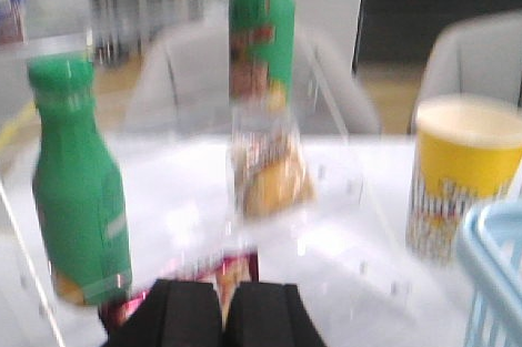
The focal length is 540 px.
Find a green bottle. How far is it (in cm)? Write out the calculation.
Position in the image: (78, 193)
Edge pixels: (63, 56), (90, 304)
Apparent size = √((90 - 63)² + (304 - 56)²) = 249 px
True size ≈ 18.9 cm
Depth = focal length · true size / apparent size = 540 · 18.9 / 249 = 41.0 cm
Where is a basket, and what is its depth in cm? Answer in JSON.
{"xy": [520, 246], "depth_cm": 43.4}
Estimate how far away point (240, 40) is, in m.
0.53
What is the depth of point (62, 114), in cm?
36.0
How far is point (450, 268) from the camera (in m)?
0.65
